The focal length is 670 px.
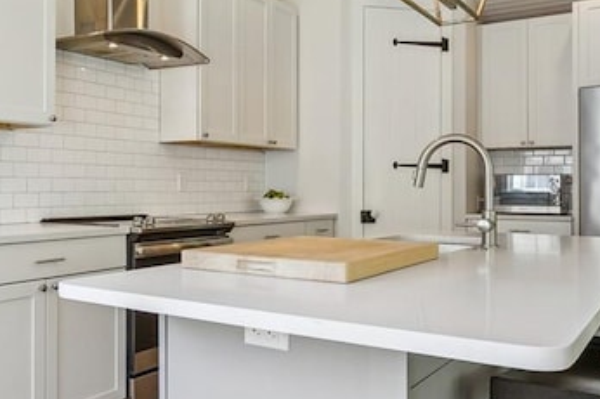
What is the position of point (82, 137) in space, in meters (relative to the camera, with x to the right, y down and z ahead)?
(-1.18, -0.33, 3.55)

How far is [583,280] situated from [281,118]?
3.39 m

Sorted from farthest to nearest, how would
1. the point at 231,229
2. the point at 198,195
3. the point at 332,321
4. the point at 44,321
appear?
the point at 198,195 → the point at 231,229 → the point at 44,321 → the point at 332,321

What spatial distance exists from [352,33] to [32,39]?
2.62m

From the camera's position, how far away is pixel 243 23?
14.4ft

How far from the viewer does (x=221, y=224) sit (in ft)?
11.7

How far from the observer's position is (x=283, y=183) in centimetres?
507

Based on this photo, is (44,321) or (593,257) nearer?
(593,257)

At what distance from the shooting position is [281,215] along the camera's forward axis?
176 inches

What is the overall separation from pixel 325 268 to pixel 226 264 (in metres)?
0.25

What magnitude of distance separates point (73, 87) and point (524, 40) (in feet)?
12.5

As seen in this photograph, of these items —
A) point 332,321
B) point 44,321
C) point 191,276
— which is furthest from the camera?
point 44,321

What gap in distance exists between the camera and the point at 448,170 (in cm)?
500

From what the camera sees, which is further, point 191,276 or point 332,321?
point 191,276

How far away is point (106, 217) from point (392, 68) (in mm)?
2417

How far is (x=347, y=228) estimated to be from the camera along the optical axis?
4.84m

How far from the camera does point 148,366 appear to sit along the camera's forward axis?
3184mm

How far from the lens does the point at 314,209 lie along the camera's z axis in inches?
194

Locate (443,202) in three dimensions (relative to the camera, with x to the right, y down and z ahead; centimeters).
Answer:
(104, 2, 501)

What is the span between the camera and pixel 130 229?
10.0 ft

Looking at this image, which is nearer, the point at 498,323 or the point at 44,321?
the point at 498,323

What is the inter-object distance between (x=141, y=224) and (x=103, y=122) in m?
0.86

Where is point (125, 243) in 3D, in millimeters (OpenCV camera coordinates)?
(-810, 205, 3060)
